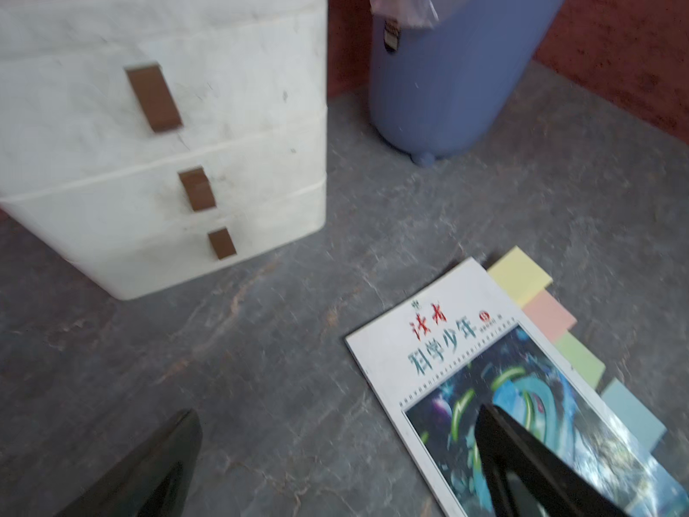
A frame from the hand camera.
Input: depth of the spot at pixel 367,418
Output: around 28.2 cm
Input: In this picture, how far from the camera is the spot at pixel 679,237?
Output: around 42.6 cm
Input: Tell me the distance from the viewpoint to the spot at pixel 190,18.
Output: around 17.5 cm
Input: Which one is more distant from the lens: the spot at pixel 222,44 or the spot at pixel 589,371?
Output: the spot at pixel 589,371
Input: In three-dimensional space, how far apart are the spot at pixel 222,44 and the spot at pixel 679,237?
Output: around 62.0 cm
